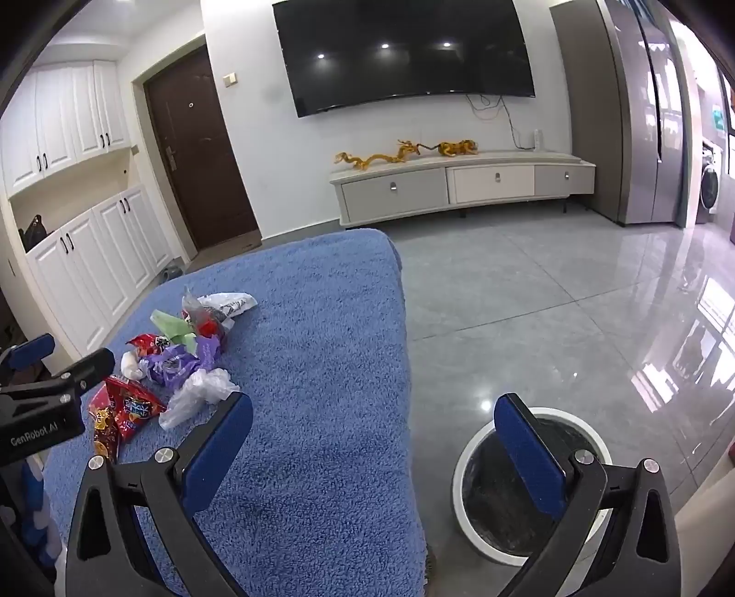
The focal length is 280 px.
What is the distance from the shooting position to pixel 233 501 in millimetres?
156

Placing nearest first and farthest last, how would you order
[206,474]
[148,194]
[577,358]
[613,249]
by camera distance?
[206,474] < [577,358] < [613,249] < [148,194]

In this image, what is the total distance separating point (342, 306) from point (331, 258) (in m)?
0.130

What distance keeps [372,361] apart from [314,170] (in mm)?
1671

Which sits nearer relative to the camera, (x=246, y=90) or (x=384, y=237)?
(x=384, y=237)

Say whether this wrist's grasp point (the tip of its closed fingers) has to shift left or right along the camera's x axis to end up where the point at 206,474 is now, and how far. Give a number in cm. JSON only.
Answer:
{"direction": "left", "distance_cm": 5.3}

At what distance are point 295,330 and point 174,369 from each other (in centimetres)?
14.3

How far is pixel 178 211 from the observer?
83.52 inches

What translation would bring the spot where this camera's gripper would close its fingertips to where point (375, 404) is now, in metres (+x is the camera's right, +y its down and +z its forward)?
(0.001, 0.034, 0.082)

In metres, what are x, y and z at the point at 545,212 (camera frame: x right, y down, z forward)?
(1.161, -0.677, 1.573)

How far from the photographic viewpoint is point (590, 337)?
0.734 metres

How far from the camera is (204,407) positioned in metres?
0.231

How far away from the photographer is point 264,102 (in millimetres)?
1275

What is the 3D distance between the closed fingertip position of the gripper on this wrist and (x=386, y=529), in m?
0.092

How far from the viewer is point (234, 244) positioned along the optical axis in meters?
2.244

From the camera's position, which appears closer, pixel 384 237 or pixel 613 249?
pixel 384 237

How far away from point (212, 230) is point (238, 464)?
2763mm

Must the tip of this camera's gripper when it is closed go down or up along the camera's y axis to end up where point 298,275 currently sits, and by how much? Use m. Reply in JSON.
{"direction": "up", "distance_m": 0.092}

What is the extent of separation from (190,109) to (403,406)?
283.4 cm

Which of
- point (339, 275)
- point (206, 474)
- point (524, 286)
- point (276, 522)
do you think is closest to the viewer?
point (206, 474)

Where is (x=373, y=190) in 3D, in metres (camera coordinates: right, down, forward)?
(0.000, -0.652, 1.422)

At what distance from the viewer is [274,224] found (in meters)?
1.800

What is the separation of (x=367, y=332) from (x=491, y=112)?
1889 millimetres

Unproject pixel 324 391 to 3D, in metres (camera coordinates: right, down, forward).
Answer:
(-0.041, 0.066, 0.230)

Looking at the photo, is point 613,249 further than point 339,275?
Yes

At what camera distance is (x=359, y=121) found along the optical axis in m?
1.414

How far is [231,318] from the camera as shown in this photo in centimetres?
35.0
